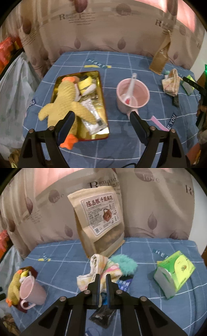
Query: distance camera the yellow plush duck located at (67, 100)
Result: 0.196 metres
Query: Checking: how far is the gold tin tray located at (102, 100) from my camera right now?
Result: 0.263 metres
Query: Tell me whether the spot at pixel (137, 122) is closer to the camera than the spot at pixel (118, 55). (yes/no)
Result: Yes
